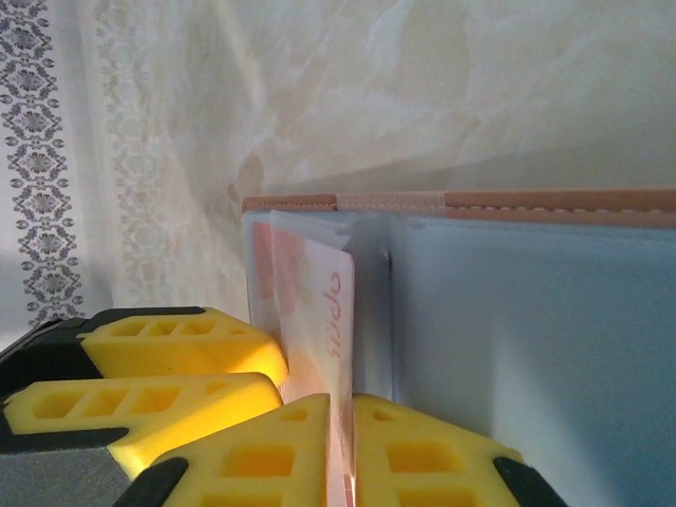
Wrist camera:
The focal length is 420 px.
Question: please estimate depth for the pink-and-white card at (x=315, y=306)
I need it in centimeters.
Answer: The pink-and-white card at (x=315, y=306) has a depth from the camera of 9.6 cm.

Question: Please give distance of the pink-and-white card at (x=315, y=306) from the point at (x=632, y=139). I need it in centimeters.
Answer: The vector from the pink-and-white card at (x=315, y=306) to the point at (x=632, y=139) has a length of 6.7 cm.

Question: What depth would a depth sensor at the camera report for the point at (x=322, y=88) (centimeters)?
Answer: In this image, the depth of the point at (x=322, y=88) is roughly 12.4 cm.

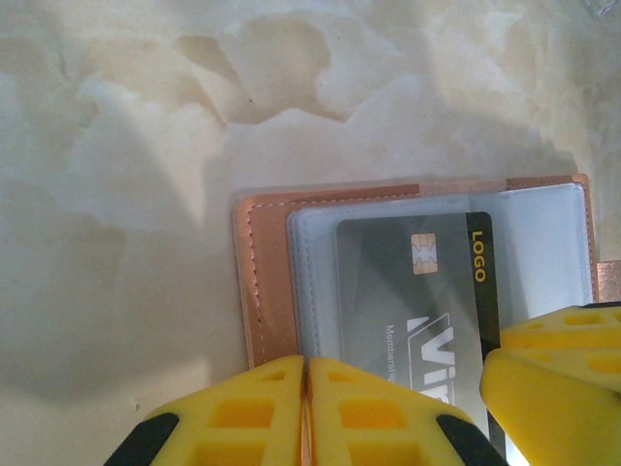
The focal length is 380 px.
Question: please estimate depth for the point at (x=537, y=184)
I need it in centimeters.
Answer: The point at (x=537, y=184) has a depth from the camera of 14.9 cm.

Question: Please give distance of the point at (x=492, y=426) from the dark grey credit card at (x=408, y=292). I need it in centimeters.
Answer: The vector from the point at (x=492, y=426) to the dark grey credit card at (x=408, y=292) has a length of 5.3 cm.

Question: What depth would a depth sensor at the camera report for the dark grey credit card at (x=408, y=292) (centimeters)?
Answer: In this image, the depth of the dark grey credit card at (x=408, y=292) is roughly 10.3 cm.

